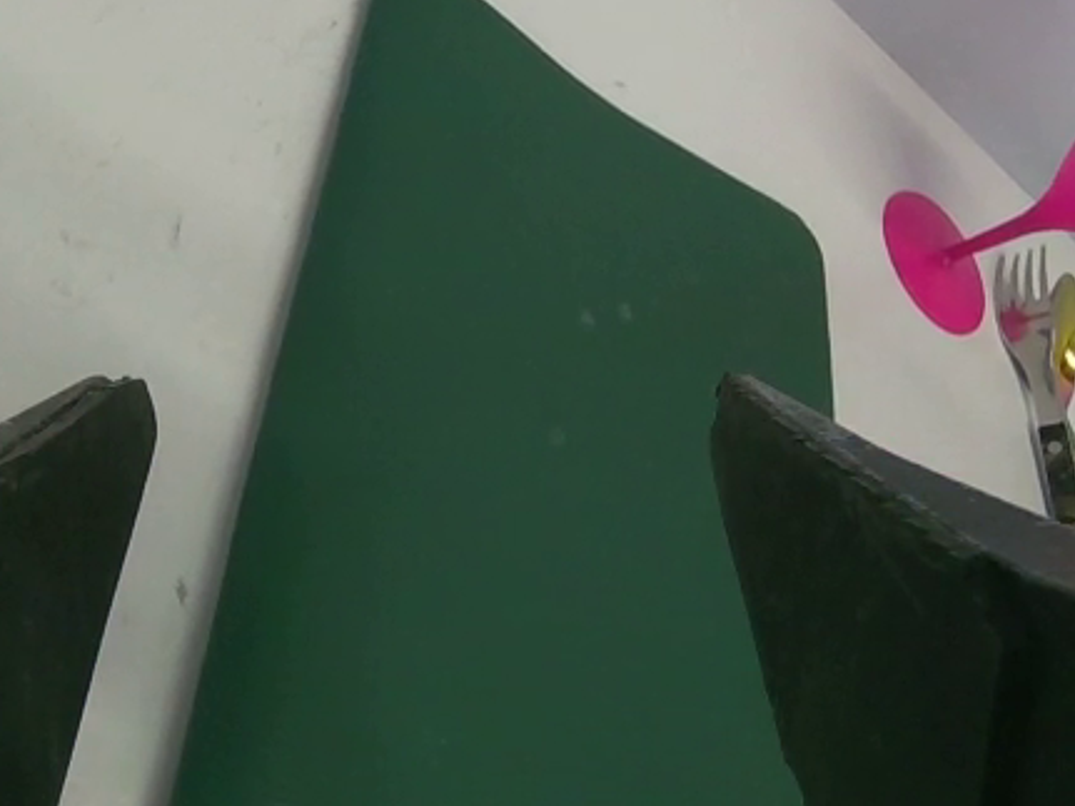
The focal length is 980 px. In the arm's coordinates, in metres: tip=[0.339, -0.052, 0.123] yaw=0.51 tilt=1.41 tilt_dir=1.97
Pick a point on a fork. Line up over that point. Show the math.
Fork: at (1023, 303)
Going straight down, the gripper lands at: (176, 536)
Error right in the picture ≈ 0.406 m
Error up in the picture ≈ 0.168 m
Picture right, in the arm's axes = (cos(yaw), sin(yaw)) = (cos(0.51), sin(0.51)) = (0.873, 0.488)
Picture up, in the arm's axes = (-sin(yaw), cos(yaw)) = (-0.488, 0.873)
Move = error right × picture right + error up × picture up = 0.406 × (0.873, 0.488) + 0.168 × (-0.488, 0.873) = (0.272, 0.345) m
New position = tip + move = (0.339, -0.052) + (0.272, 0.345) = (0.611, 0.293) m
Length of the move = √(0.272² + 0.345²) = 0.439 m
Already lined up (within 0.02 m)? 0.439 ≥ 0.02, so no
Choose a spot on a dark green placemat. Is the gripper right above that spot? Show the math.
Dark green placemat: at (480, 660)
Going straight down, the gripper lands at: (176, 536)
Error right in the picture ≈ 0.084 m
Error up in the picture ≈ -0.020 m
Picture right, in the arm's axes = (cos(yaw), sin(yaw)) = (cos(0.51), sin(0.51)) = (0.873, 0.488)
Picture up, in the arm's axes = (-sin(yaw), cos(yaw)) = (-0.488, 0.873)
Move = error right × picture right + error up × picture up = 0.084 × (0.873, 0.488) + (-0.020) × (-0.488, 0.873) = (0.083, 0.024) m
New position = tip + move = (0.339, -0.052) + (0.083, 0.024) = (0.422, -0.028) m
Length of the move = √(0.083² + 0.024²) = 0.086 m
Lined up (within 0.02 m)? 0.086 ≥ 0.02, so no
